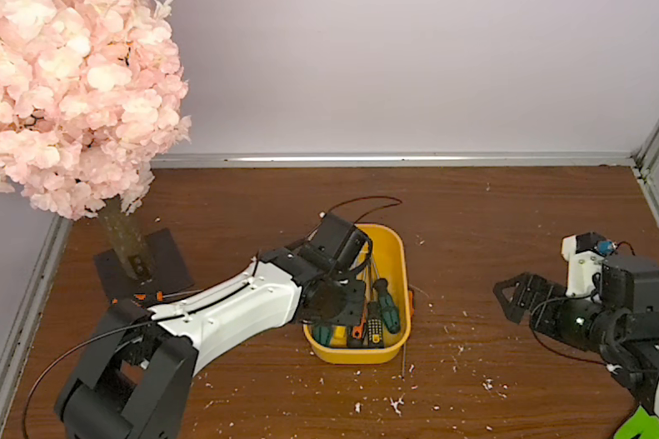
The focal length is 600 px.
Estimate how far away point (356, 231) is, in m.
0.761
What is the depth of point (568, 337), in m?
0.748
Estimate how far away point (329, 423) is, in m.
0.891
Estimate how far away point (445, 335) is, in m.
0.984
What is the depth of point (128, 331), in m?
0.509
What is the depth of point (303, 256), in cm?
75.0
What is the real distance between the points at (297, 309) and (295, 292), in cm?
2.7
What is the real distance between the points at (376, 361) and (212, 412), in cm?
26.3
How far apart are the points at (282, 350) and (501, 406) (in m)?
0.348
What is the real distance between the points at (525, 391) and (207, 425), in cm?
48.2
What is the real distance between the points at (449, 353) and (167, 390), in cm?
58.0
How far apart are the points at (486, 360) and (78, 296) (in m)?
0.691
